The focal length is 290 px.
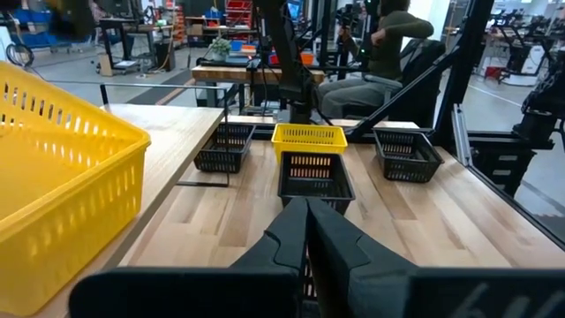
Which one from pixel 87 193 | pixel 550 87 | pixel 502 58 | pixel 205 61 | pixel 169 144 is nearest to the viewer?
pixel 87 193

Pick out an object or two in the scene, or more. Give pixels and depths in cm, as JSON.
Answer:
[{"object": "table", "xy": [388, 208], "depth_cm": 48.8}]

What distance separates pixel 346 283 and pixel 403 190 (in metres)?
0.528

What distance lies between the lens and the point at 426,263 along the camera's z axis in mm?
379

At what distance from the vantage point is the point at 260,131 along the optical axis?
0.755m

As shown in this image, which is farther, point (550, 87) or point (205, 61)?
point (205, 61)

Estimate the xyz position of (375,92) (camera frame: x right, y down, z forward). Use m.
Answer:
(0.611, -0.462, 1.910)

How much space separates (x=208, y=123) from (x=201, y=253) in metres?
0.181

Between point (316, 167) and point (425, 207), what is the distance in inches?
8.11

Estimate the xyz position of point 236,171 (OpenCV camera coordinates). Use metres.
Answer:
(-0.097, 0.021, 0.579)

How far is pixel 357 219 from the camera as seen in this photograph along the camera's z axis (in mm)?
461

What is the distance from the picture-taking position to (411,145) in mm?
683

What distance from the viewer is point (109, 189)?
18.0 centimetres

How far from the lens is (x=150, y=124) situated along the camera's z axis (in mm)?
400

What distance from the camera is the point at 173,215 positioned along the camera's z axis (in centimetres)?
45.6

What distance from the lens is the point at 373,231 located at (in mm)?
435

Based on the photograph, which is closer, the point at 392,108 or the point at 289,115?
the point at 392,108

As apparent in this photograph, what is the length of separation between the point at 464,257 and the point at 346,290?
41.8 centimetres
